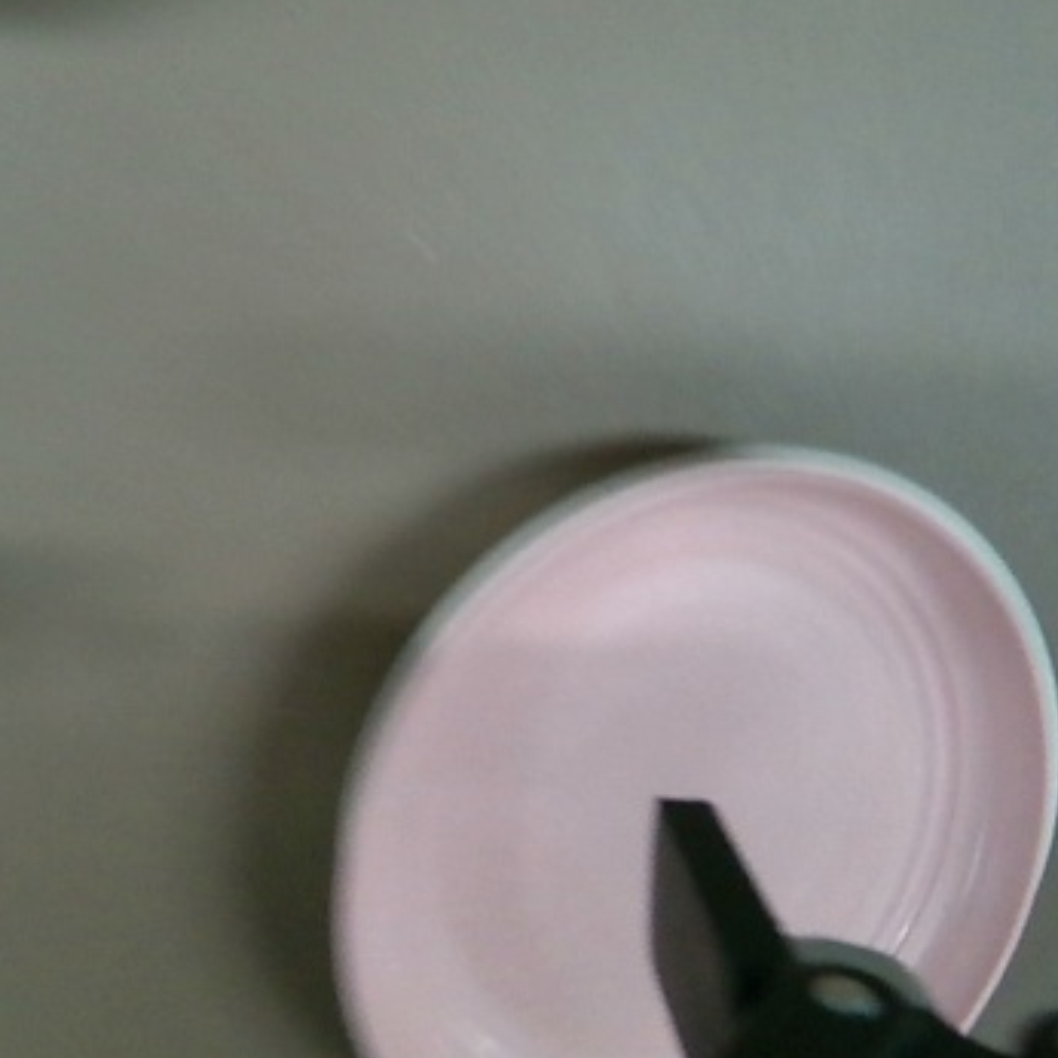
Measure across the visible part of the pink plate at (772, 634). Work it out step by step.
Actual size ≈ 18.7 cm
Edges: (338, 890), (1051, 672)
Apparent size = √((1051 − 338)² + (890 − 672)²) = 746 px
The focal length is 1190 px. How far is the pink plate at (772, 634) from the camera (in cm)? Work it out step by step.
Depth = focal length × actual size ÷ apparent size = 1190 × 18.7 ÷ 746 = 29.8 cm
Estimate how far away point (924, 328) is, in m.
0.317
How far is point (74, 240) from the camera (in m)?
0.270
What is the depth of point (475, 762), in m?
0.283
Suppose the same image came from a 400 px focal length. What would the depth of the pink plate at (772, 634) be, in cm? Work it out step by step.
Depth = focal length × actual size ÷ apparent size = 400 × 18.7 ÷ 746 = 10.0 cm
